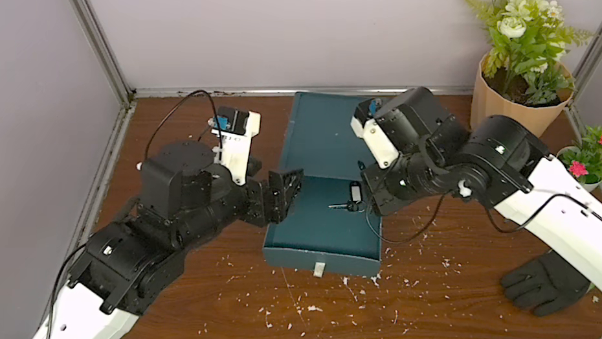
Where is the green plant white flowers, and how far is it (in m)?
(529, 34), 0.915 m
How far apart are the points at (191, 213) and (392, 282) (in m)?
0.540
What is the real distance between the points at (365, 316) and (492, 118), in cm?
53.2
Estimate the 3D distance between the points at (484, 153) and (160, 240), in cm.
33.6
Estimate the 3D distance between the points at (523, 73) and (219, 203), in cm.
76.2
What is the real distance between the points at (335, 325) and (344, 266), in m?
0.202
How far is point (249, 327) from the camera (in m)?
0.863
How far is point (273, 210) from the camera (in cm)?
58.7
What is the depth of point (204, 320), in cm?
87.6
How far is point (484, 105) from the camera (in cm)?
102.5
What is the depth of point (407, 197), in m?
0.606
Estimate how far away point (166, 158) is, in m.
0.475
